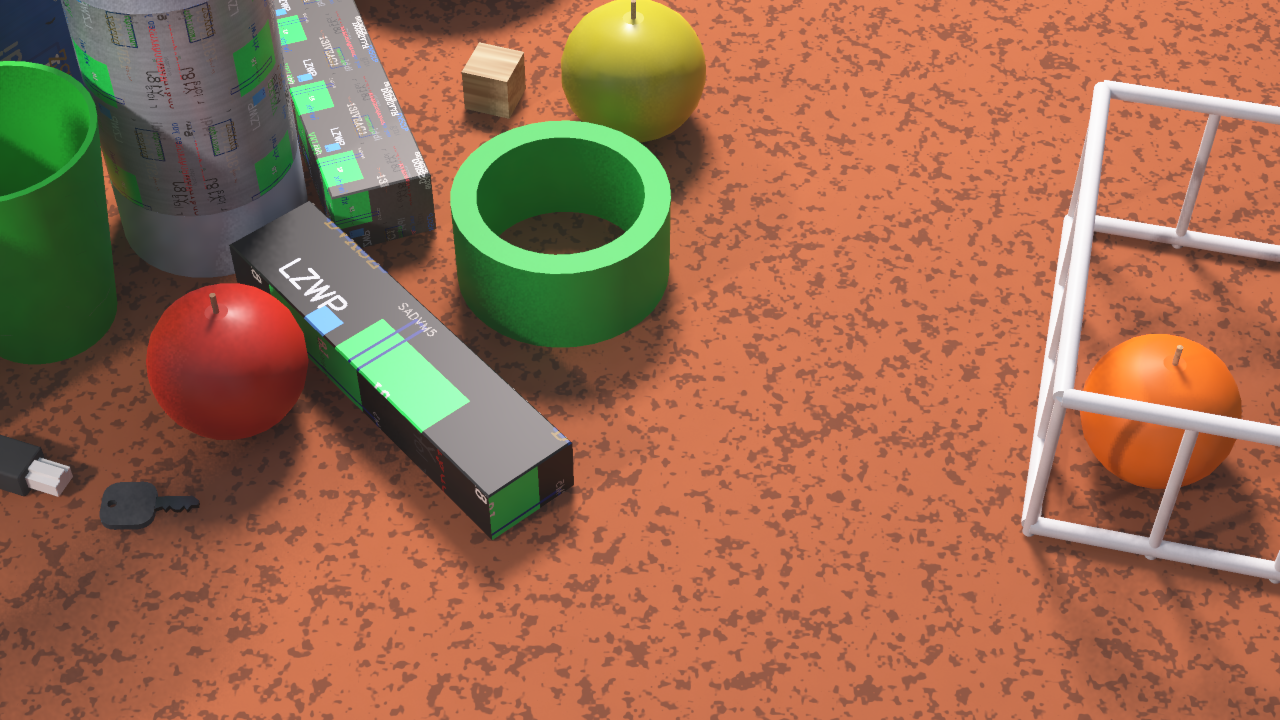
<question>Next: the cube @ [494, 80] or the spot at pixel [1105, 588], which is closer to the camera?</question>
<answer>The spot at pixel [1105, 588]</answer>
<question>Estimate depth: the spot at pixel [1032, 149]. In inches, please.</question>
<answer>38.5 in</answer>
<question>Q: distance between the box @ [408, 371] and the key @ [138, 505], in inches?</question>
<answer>4.9 in</answer>
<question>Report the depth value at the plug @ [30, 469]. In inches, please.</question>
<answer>32.5 in</answer>
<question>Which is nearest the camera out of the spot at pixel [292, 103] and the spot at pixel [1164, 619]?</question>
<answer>The spot at pixel [1164, 619]</answer>
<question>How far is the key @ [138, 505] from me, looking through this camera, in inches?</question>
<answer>32.5 in</answer>
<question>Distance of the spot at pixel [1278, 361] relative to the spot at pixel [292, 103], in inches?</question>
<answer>18.8 in</answer>
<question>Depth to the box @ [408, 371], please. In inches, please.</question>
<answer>33.1 in</answer>
